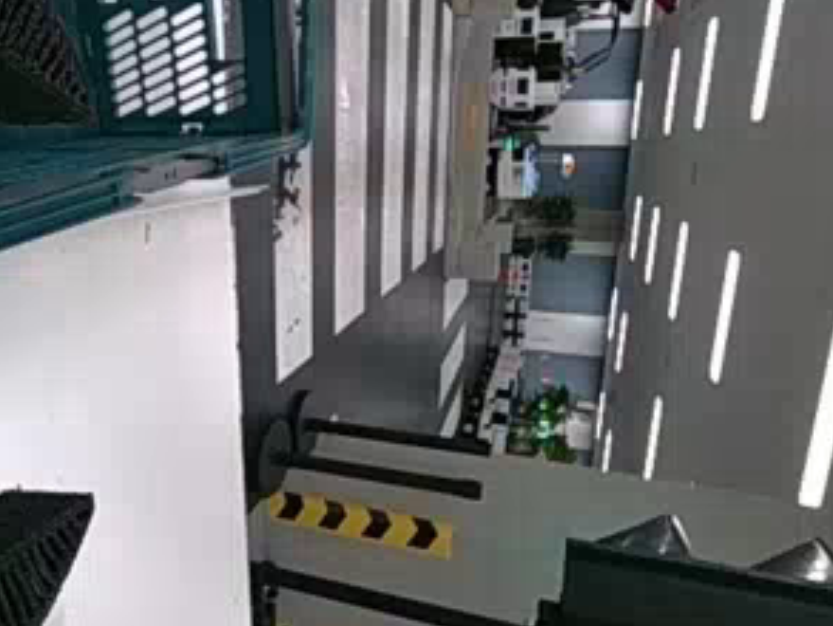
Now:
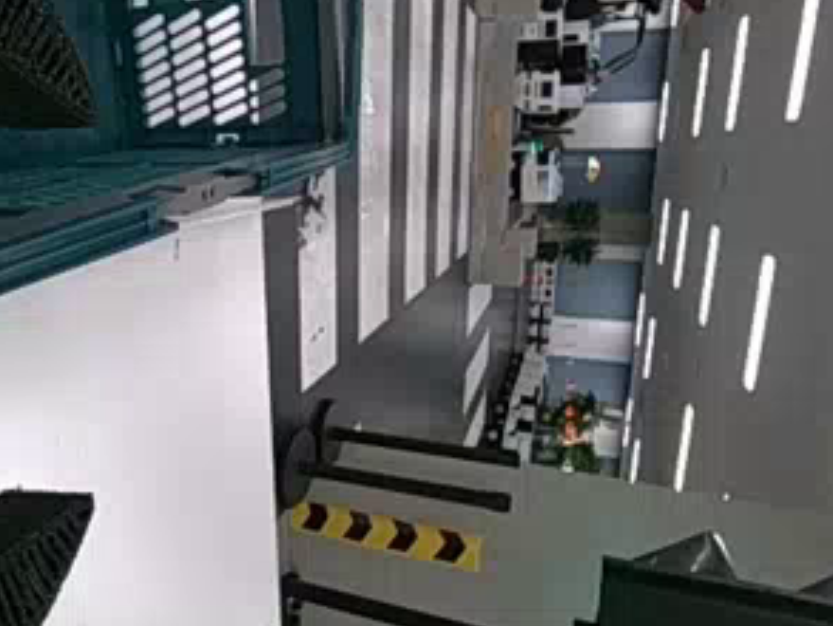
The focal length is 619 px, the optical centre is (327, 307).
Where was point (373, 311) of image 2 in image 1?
[349, 303]
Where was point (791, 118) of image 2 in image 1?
[756, 118]
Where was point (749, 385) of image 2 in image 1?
[714, 377]
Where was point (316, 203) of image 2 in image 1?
[292, 196]
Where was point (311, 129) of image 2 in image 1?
[269, 119]
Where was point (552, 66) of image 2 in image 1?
[528, 63]
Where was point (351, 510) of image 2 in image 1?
[325, 499]
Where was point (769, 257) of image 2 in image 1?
[734, 253]
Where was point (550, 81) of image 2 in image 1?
[525, 77]
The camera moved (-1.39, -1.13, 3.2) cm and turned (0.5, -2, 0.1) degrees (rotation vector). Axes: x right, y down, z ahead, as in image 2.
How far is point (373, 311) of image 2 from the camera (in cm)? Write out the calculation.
Match in image 1: (349, 303)
Lens distortion: small
Corrected for the turn = (349, 303) rotated by (-0.5, 2, -0.1) degrees = (371, 308)
Parallax in y = 308 - 311 = -3 px, too small to triangulate
Depth ≈ 351.0 cm
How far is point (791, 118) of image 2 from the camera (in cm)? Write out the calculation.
Match in image 1: (756, 118)
Lens distortion: small
Corrected for the turn = (756, 118) rotated by (-0.5, 2, -0.1) degrees = (787, 118)
Parallax in x = 787 - 791 = -4 px, too small to triangulate
Depth ≈ 516.9 cm
